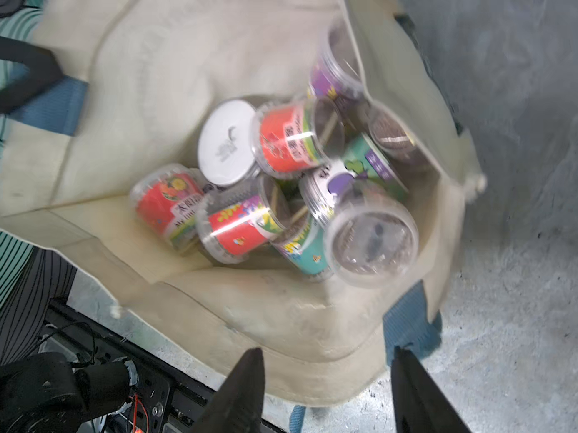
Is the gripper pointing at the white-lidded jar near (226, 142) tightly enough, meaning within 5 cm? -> nope
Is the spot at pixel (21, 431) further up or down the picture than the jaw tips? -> down
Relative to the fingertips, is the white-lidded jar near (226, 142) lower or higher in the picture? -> higher
